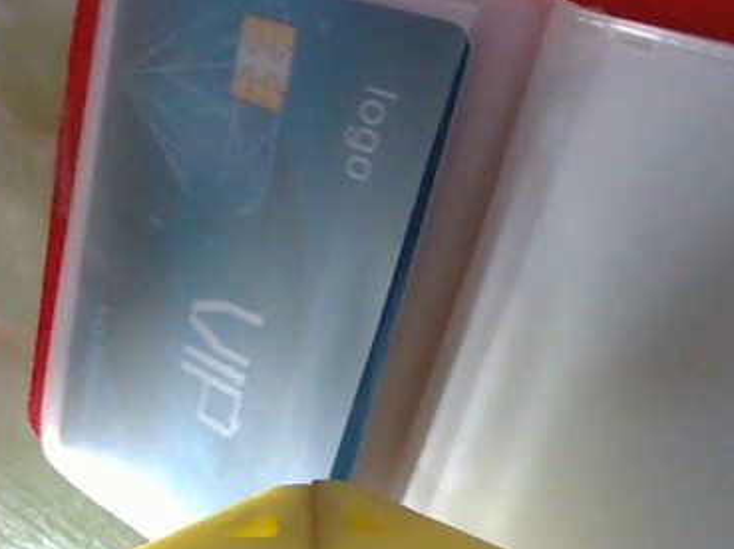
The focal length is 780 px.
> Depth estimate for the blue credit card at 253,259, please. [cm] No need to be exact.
approximately 11 cm
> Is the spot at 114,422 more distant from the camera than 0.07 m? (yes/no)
yes
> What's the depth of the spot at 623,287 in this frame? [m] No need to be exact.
approximately 0.09 m
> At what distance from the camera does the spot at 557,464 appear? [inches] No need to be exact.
approximately 4 in
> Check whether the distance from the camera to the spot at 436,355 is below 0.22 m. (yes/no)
yes
